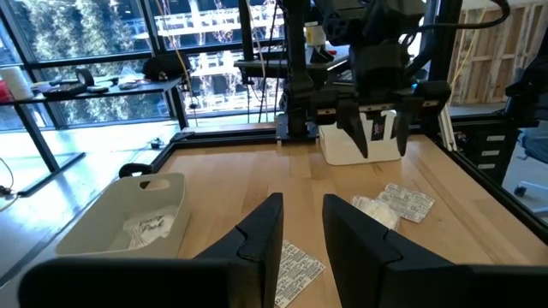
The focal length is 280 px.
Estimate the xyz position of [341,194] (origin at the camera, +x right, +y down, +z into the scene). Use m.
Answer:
(0.128, 0.075, 0.551)

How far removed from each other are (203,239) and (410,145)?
1.825 feet

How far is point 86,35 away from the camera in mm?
3142

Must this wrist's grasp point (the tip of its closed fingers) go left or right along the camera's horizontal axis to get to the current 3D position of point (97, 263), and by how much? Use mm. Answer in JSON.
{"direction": "left", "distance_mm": 33}

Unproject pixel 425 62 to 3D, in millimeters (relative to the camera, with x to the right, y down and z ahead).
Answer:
(364, -229, 671)

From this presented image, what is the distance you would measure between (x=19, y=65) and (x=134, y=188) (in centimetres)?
418.9

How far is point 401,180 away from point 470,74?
3.386 metres

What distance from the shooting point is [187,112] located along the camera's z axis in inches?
93.15

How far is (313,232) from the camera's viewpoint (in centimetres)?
46.7

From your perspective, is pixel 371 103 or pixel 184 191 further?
pixel 184 191

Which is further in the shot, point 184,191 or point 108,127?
point 108,127

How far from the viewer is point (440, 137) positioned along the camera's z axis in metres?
0.717

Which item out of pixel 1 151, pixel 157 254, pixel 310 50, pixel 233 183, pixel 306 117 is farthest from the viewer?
pixel 1 151

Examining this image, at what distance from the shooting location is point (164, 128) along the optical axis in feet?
11.258

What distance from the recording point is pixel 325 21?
47.7cm

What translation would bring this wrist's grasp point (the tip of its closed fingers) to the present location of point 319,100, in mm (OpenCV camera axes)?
(52, -99, 286)

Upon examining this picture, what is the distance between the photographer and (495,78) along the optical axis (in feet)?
10.250

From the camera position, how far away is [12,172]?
263.7 centimetres

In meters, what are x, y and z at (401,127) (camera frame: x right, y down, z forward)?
(0.168, -0.039, 0.373)

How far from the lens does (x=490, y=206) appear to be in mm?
484

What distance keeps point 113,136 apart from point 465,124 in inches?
142.58

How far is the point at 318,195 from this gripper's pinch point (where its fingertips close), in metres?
0.458

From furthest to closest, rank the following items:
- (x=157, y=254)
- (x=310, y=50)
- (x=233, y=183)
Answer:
(x=310, y=50) > (x=233, y=183) > (x=157, y=254)

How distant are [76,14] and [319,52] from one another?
3.326m

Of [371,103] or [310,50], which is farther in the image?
[310,50]

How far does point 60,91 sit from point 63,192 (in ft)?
2.914

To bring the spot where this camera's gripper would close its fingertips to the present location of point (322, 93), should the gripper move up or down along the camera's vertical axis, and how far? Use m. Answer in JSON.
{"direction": "up", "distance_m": 0.110}
